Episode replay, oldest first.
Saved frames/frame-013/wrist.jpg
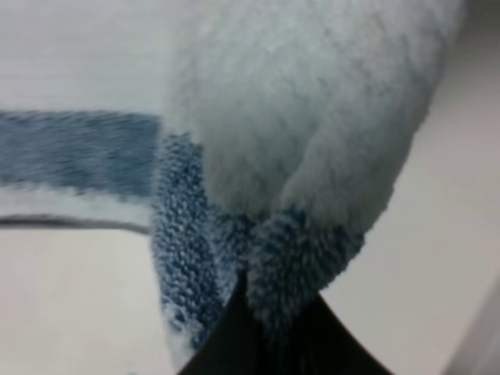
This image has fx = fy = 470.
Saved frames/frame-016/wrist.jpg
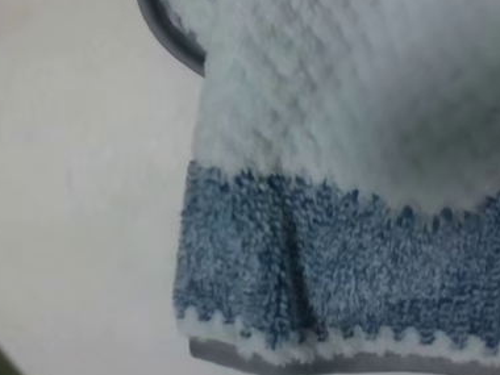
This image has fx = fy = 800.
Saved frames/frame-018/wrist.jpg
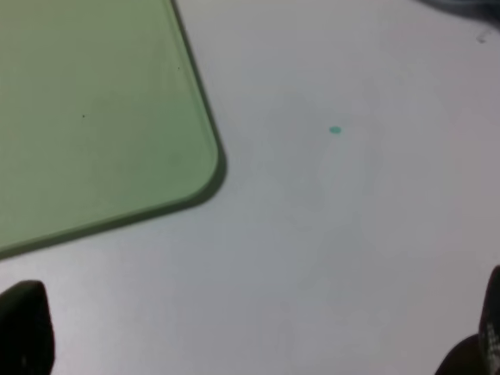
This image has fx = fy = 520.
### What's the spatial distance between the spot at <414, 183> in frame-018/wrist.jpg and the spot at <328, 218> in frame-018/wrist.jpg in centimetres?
6.5 cm.

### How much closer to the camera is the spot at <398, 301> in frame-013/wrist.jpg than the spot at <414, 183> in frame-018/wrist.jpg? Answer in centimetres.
9.8 cm.

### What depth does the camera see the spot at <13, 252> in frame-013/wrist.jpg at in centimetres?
28.6 cm.

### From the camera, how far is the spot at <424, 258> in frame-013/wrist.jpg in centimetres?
25.0 cm.

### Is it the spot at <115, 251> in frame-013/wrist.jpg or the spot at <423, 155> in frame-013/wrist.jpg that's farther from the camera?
The spot at <115, 251> in frame-013/wrist.jpg.

